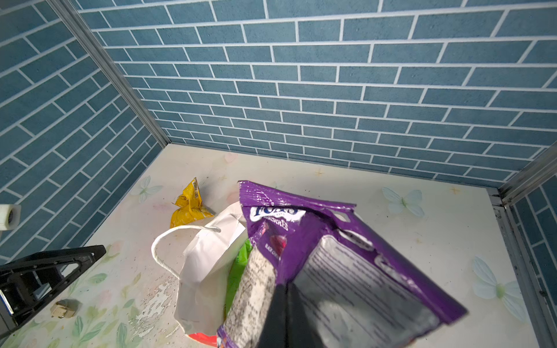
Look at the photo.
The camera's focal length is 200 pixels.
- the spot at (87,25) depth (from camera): 56 cm
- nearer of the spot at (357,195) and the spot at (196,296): the spot at (196,296)
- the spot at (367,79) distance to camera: 45 cm
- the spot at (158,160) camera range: 78 cm
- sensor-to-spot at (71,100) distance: 57 cm
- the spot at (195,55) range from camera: 53 cm
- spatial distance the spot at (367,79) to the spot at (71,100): 81 cm
